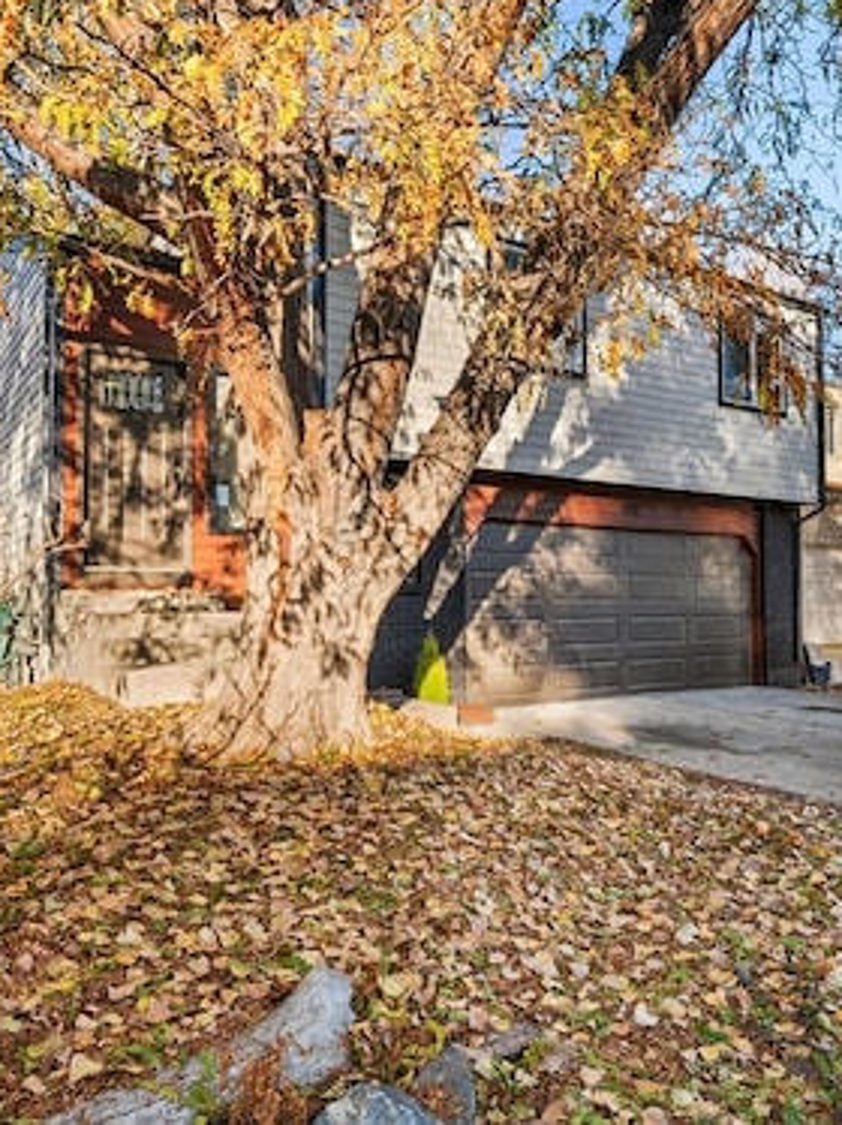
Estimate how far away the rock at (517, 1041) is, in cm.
325.2
